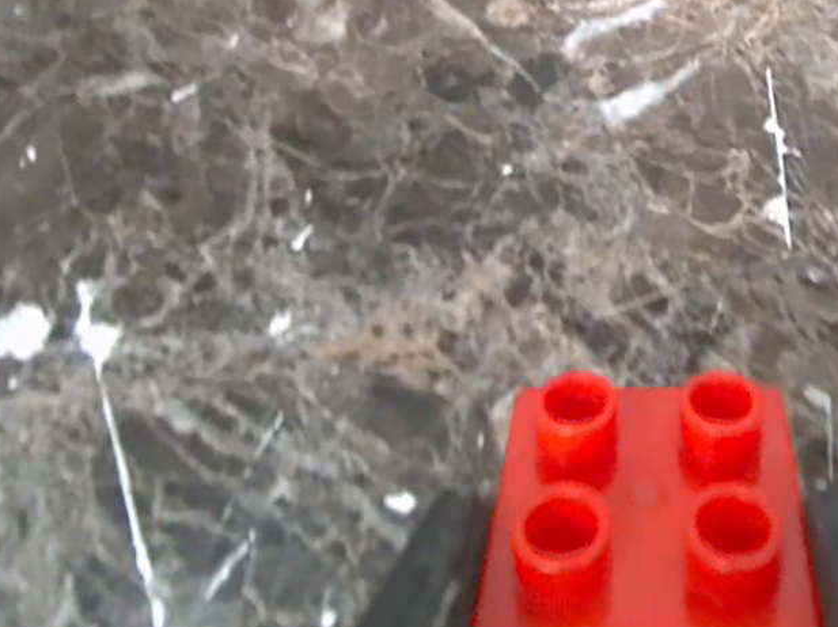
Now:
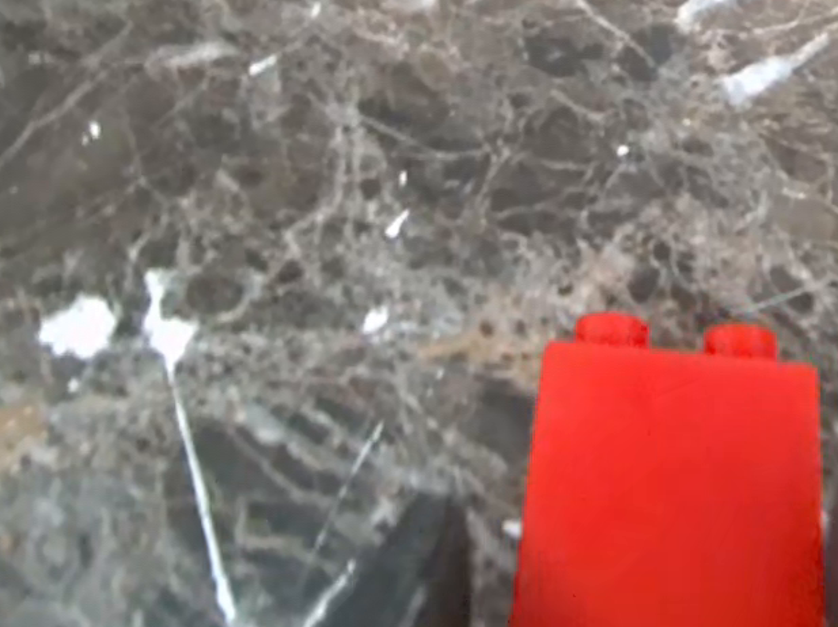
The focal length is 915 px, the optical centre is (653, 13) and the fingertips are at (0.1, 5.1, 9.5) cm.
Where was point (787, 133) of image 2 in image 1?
[655, 153]
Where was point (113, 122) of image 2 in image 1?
[47, 147]
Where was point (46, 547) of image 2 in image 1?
out of view
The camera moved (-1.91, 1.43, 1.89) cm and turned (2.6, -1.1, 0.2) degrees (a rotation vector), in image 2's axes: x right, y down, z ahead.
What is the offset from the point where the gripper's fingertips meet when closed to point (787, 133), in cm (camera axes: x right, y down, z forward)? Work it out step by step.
In image 1: (655, 153)
Lens distortion: small
Corrected for the turn = (655, 153) rotated by (-2.6, 1.1, -0.2) degrees = (673, 196)
Shift in x = 673 - 787 = -114 px
Pixels from centre = 673 - 653 = 20 px
Depth = (focal length * move right - pixels from centre * move ahead) / shift = (915 * (-1.91) - 20 * 1.89) / (-114) = (-1747.65 - 37.8) / (-114) = -1785.45 / (-114) = 15.7 cm
Right of the camera ~ 2.3 cm
Down from the camera ~ 1.9 cm
From the fingertips = (right, down, depth) - fingertips = (2.3, 1.9, 15.7) - (0.1, 5.1, 9.5) = (2.2, -3.2, 6.2) cm
Between the fingers? no
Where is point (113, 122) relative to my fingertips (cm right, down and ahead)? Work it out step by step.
In image 1: (47, 147)
Lens distortion: small
Corrected for the turn = (47, 147) rotated by (-2.6, 1.1, -0.2) degrees = (68, 190)
Shift in y = 190 - 122 = 68 px
Pixels from centre = 190 - 13 = 177 px
Depth = (focal length * move down - pixels from centre * move ahead) / shift = (915 * 1.43 - 177 * 1.89) / 68 = (1308.45 - 334.53) / 68 = 973.92 / 68 = 14.3 cm
Right of the camera = (x - centre x) * depth / focal length = (113 - 653) * 14.3 / 915 = -8.4 cm
Down from the camera = (y - centre y) * depth / focal length = (122 - 13) * 14.3 / 915 = 1.7 cm
From the fingertips = (right, down, depth) - fingertips = (-8.4, 1.7, 14.3) - (0.1, 5.1, 9.5) = (-8.5, -3.4, 4.8) cm
Between the fingers? no
